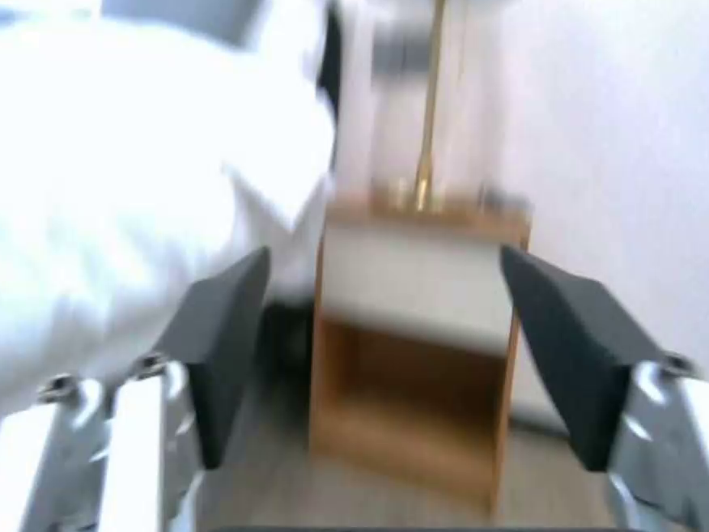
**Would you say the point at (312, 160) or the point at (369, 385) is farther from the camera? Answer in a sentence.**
The point at (369, 385) is the more distant one.

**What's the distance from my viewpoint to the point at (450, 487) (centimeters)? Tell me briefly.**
Maybe 79.8 centimetres.

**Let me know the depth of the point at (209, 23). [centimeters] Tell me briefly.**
77.2 centimetres or so.

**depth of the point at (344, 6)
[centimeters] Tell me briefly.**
Close to 106.2 centimetres.

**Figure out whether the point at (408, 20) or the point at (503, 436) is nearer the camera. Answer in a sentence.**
The point at (503, 436) is nearer.

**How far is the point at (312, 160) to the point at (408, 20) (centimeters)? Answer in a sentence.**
The distance is about 63.3 centimetres.

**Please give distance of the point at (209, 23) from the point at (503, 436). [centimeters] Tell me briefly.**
Best guess: 82.8 centimetres.

